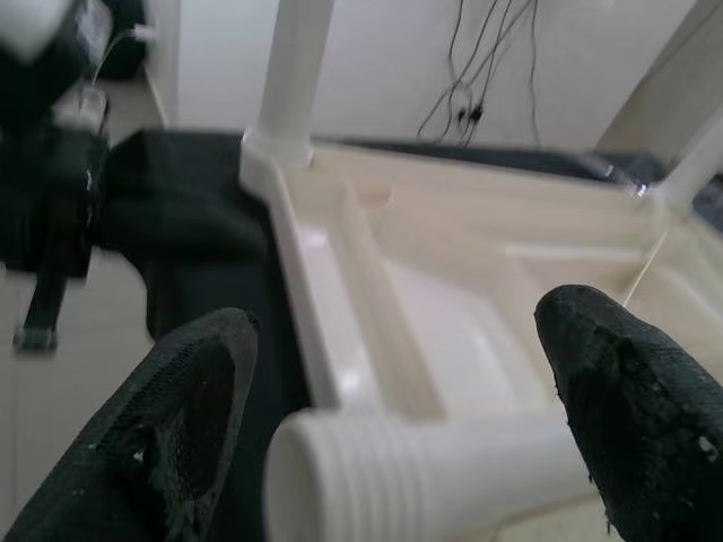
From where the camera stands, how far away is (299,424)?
0.529 ft

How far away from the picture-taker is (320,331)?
0.846 ft

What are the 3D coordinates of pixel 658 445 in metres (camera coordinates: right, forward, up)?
(0.042, 0.064, -0.025)

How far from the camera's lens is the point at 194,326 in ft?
0.27

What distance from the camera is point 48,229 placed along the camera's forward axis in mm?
190

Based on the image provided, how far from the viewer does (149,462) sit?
0.06 meters

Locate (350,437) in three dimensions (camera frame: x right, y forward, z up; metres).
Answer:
(-0.004, 0.163, -0.061)

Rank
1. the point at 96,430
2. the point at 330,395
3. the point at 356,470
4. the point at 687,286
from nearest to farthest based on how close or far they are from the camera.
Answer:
1. the point at 96,430
2. the point at 356,470
3. the point at 330,395
4. the point at 687,286

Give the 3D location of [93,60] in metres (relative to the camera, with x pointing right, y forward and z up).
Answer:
(-0.103, 0.174, 0.079)

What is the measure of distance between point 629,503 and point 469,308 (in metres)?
0.29

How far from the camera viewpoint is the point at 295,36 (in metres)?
0.32

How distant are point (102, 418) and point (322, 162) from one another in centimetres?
34.5

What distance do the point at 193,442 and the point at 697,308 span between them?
495 millimetres

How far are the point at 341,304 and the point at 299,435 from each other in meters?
0.15

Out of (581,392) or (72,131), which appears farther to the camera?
(72,131)

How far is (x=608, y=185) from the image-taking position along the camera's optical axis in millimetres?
625

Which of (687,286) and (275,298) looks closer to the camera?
(275,298)

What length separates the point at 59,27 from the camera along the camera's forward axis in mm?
158

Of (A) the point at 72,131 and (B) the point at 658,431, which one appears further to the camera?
(A) the point at 72,131

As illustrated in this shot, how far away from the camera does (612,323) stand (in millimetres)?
77

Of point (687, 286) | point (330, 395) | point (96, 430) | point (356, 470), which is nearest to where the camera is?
point (96, 430)

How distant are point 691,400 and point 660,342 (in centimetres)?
1.2

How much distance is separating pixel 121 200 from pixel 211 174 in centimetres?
20.1
